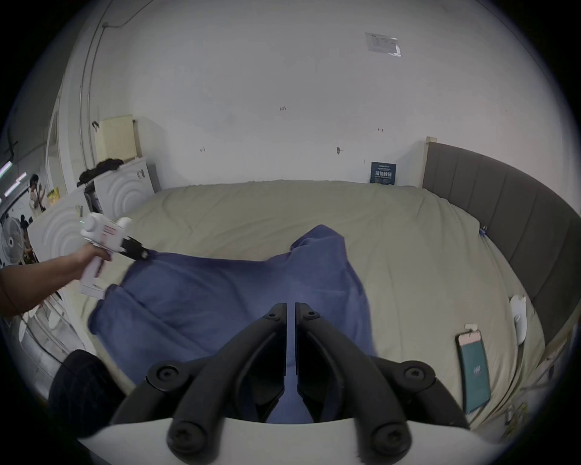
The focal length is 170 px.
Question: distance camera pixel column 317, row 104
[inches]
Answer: 33.4 inches

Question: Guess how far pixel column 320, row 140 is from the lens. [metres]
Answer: 0.969 metres

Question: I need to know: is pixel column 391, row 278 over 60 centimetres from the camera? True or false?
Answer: false

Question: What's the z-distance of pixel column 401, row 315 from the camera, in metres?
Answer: 0.250 metres

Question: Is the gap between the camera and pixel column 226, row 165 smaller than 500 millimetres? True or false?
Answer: false

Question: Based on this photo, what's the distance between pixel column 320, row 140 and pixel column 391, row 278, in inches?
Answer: 36.7 inches

